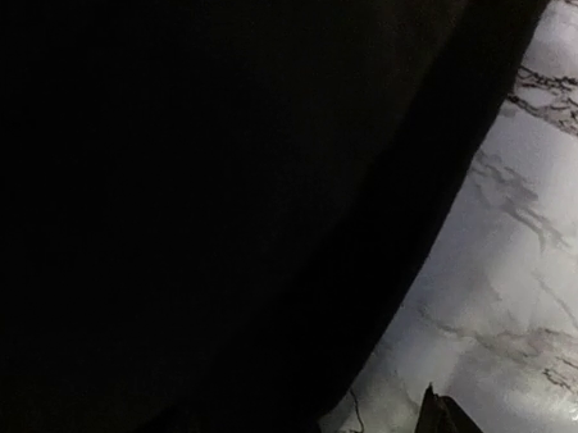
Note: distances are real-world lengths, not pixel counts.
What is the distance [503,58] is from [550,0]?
2.3cm

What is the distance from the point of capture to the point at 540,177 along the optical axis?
0.300ft

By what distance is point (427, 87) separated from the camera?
0.358 ft

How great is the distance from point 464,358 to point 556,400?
0.03 m

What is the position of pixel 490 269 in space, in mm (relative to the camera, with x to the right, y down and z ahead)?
(47, 13, 96)

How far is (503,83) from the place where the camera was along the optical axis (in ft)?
0.33

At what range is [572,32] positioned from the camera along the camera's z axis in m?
0.09

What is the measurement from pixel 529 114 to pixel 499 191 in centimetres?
2.1

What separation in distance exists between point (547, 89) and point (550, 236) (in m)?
0.04

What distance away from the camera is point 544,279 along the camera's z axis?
0.284ft

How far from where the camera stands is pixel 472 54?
0.343ft

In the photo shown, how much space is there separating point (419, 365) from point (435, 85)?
0.237ft

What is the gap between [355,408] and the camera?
0.11m

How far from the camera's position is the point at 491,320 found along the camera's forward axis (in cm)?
9.3

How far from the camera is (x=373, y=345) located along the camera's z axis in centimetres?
11.2

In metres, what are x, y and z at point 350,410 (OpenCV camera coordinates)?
(0.017, 0.053, 0.112)

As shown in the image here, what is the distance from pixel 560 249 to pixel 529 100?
3.8 cm

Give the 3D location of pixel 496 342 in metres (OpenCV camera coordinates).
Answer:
(0.047, 0.029, 0.091)
